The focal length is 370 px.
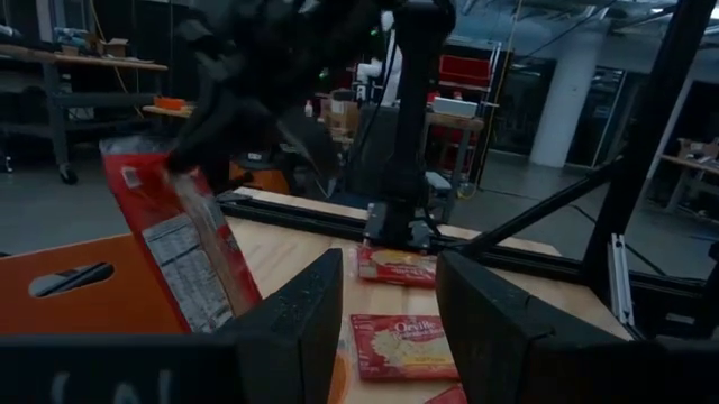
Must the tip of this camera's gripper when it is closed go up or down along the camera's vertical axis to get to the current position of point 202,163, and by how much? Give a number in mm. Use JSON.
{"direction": "up", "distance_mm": 52}

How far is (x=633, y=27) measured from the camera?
4.646 m

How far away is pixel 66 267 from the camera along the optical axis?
32.3 centimetres

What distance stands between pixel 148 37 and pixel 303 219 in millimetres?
4534

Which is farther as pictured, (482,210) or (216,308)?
(482,210)

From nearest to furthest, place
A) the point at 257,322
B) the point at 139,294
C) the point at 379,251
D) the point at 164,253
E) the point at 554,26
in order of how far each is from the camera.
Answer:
1. the point at 257,322
2. the point at 164,253
3. the point at 139,294
4. the point at 379,251
5. the point at 554,26

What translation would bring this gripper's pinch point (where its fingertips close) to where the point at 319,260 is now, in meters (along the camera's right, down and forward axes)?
(-0.021, -0.005, -0.016)

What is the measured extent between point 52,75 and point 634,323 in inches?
160.88

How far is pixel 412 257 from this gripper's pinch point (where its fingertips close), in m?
0.546

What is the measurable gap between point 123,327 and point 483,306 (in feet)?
1.295

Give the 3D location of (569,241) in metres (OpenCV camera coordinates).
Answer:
(1.821, 0.323, 3.177)

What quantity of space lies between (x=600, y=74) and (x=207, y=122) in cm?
593.0

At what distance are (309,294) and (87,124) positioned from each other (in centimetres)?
420.7

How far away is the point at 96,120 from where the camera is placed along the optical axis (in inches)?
137.09

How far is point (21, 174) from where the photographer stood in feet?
9.984

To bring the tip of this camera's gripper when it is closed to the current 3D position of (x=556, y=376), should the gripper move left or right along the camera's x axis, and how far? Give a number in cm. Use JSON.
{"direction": "right", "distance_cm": 1.8}

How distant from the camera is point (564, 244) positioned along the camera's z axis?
10.176 ft

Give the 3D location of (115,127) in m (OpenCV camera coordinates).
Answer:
(-2.436, -0.769, 3.558)

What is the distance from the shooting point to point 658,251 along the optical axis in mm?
3171

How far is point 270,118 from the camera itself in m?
0.271

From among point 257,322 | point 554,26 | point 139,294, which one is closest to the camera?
point 257,322

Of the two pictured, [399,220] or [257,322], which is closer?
[257,322]

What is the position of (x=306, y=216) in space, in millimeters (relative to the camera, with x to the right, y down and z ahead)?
(-116, 23, 759)

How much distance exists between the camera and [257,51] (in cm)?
25.4

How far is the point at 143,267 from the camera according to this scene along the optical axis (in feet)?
1.181

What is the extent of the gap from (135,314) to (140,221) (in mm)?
168

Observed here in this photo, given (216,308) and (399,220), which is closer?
(216,308)
